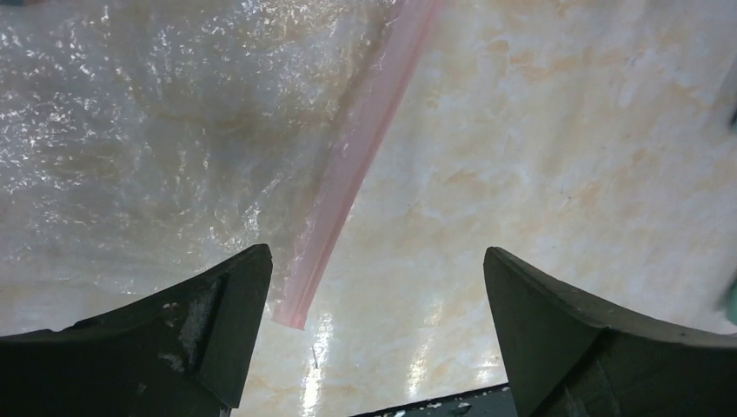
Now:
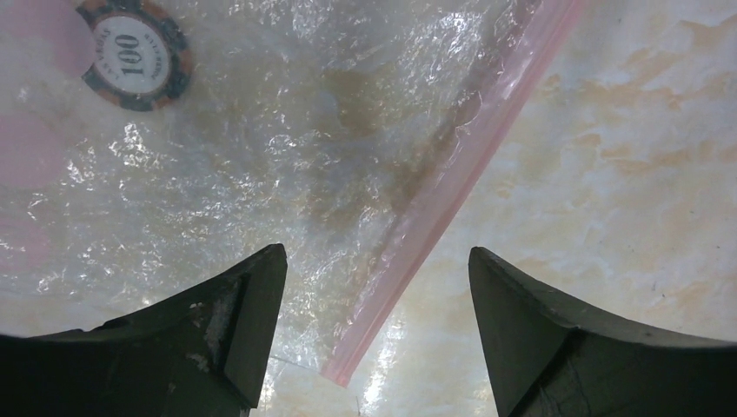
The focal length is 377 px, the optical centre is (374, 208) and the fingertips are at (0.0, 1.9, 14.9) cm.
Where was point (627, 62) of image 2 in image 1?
out of view
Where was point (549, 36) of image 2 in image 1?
out of view
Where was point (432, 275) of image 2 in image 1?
[372, 196]
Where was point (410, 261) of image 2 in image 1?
[350, 182]
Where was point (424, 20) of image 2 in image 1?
out of view
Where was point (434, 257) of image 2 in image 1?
[372, 176]
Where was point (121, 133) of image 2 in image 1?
out of view
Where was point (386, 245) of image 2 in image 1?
[326, 166]
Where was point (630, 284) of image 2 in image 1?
[544, 189]
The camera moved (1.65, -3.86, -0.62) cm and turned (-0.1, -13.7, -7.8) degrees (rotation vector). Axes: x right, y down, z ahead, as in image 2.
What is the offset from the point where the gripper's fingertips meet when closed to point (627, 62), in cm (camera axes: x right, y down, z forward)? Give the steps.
Same point in image 1: out of view, so can't triangulate
Depth by eye ≈ 16.1 cm
Right of the camera ≈ 11.0 cm
Down from the camera ≈ -6.3 cm
From the fingertips = (right, down, depth) - fingertips = (11.0, -6.3, 16.1) - (0.0, 1.9, 14.9) = (11.0, -8.2, 1.2) cm
Between the fingers? no
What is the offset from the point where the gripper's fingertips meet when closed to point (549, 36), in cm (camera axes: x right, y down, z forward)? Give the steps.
Same point in image 1: out of view, so can't triangulate
Depth by eye ≈ 15.2 cm
Right of the camera = (x - centre x) × depth / focal length = (549 - 374) × 15.2 / 377 = 7.1 cm
Down from the camera = (y - centre y) × depth / focal length = (36 - 208) × 15.2 / 377 = -6.9 cm
From the fingertips = (right, down, depth) - fingertips = (7.1, -6.9, 15.2) - (0.0, 1.9, 14.9) = (7.1, -8.8, 0.3) cm
Between the fingers? no
